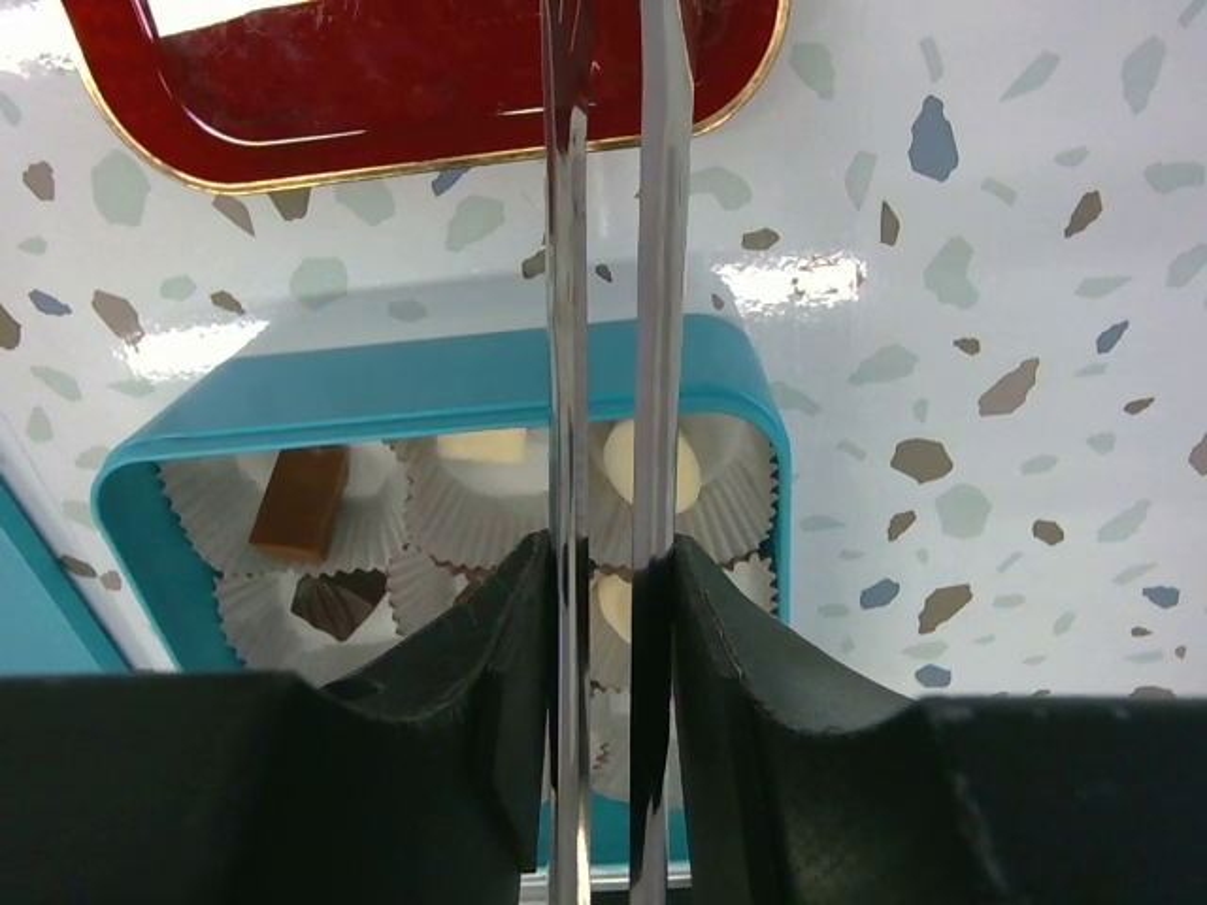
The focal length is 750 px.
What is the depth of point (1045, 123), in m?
0.19
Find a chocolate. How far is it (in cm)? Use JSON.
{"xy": [298, 508], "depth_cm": 22.9}
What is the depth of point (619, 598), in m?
0.25
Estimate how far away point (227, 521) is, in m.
0.24
